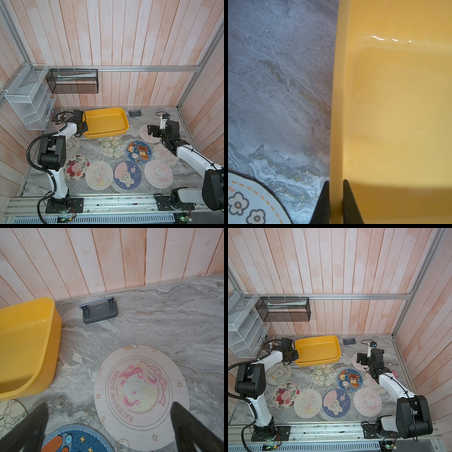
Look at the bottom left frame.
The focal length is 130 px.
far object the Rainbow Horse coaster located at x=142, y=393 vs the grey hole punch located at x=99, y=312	grey hole punch
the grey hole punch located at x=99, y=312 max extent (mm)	105
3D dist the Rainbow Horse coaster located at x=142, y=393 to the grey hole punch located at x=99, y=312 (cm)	23.0
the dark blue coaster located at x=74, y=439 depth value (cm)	23.0
